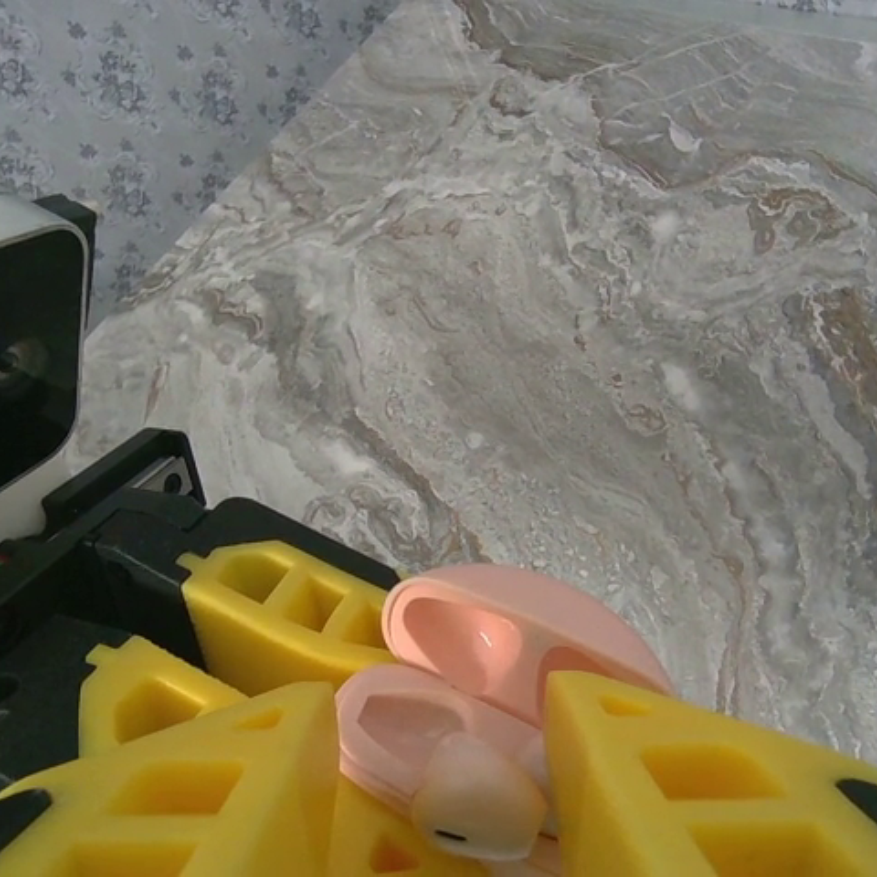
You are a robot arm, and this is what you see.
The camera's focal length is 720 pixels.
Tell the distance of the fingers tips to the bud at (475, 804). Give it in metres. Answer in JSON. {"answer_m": 0.014}
